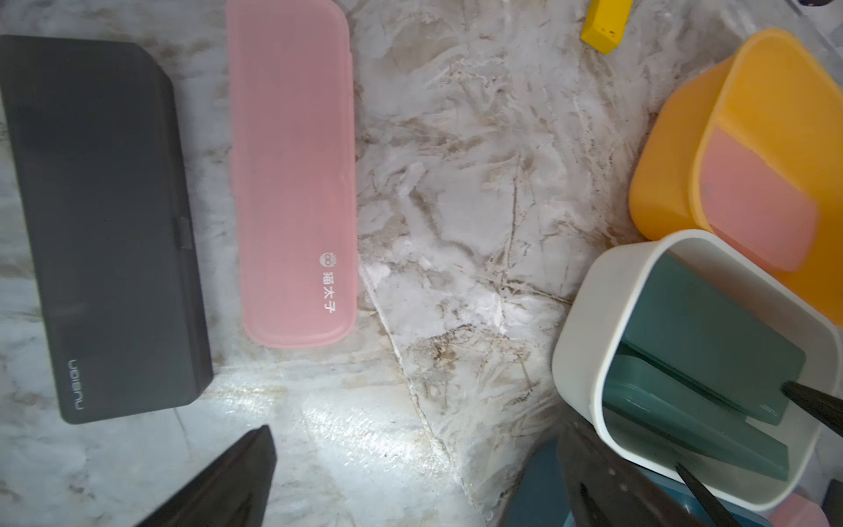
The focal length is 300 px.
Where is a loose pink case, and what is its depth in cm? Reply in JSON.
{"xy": [292, 173], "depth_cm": 19.2}
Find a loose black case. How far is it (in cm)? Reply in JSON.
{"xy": [101, 219], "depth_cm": 16.3}
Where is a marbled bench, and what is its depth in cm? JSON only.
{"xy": [455, 182], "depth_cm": 23.5}
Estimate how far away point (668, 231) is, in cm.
24.2
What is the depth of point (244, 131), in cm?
18.5
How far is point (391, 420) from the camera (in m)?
0.234
